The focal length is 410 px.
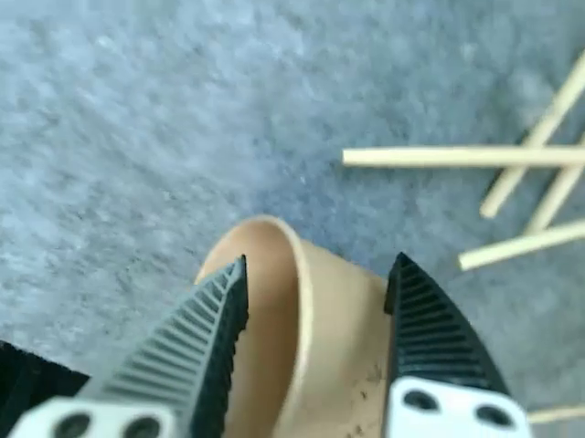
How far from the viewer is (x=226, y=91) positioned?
10.7 cm

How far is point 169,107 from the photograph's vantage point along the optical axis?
108 millimetres

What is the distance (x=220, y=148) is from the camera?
118mm

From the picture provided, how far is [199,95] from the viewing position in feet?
0.35

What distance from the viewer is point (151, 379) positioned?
86 millimetres

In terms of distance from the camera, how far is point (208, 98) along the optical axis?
0.11 metres

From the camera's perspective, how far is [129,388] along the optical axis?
0.08 m

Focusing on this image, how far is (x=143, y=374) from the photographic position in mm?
87
